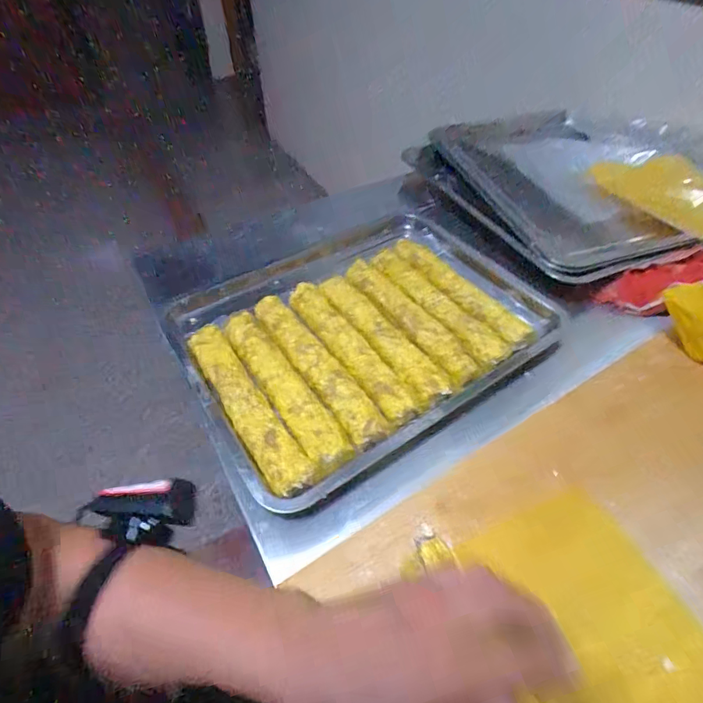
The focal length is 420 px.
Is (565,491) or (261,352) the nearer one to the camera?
(565,491)

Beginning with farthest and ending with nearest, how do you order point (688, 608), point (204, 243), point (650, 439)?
point (204, 243) > point (650, 439) > point (688, 608)

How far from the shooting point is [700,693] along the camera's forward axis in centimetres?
28.1

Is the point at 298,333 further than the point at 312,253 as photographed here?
No

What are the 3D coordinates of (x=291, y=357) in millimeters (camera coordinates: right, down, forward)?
(-67, 6, 469)

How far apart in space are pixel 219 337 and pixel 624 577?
438 mm

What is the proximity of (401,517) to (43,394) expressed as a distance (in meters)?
0.337

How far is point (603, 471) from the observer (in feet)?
1.262

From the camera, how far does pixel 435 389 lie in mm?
438

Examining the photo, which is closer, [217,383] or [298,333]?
[217,383]

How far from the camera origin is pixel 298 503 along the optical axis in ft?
1.197

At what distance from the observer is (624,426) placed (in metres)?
0.420

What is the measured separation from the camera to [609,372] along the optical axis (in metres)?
0.461

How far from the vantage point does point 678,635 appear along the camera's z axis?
302 millimetres

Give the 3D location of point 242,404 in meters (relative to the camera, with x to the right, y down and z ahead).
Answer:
(-0.109, 0.053, 0.419)

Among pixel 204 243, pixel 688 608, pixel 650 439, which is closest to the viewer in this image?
pixel 688 608

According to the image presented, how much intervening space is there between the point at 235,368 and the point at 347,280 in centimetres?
19.3

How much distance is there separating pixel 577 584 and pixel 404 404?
0.201 meters

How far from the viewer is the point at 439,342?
0.477 metres

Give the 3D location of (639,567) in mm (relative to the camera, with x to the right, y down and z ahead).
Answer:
(227, 171, 331)

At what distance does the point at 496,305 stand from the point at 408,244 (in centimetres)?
15.4

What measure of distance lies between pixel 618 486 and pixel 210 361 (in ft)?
1.370

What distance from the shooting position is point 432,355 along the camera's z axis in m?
0.472
